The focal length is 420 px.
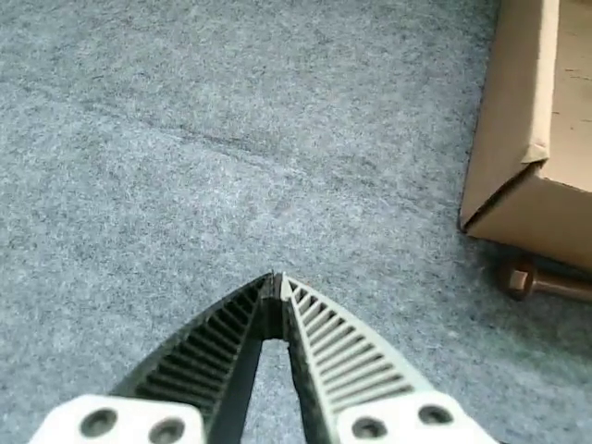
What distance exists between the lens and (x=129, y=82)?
198 millimetres

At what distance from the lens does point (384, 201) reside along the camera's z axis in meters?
0.179

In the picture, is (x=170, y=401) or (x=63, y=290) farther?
(x=63, y=290)

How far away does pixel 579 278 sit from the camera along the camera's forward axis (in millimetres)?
163

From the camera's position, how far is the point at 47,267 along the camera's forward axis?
0.168 metres

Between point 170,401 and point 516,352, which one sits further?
point 516,352

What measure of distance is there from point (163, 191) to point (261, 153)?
4.5 centimetres

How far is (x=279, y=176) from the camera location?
18.2 centimetres

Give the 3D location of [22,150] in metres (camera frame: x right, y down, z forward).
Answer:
(-0.118, -0.029, 0.187)

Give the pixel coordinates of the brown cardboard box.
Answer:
(518,139)

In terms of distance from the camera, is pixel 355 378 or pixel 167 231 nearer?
pixel 355 378

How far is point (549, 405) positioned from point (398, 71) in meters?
0.154

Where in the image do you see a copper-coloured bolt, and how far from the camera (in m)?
(541,280), 0.159 m

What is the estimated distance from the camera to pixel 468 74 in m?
0.201

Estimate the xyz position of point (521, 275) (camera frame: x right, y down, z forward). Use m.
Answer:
(0.087, 0.022, 0.158)

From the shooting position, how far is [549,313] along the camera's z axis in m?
0.166

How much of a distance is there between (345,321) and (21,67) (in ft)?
0.652

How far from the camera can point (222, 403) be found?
0.270ft
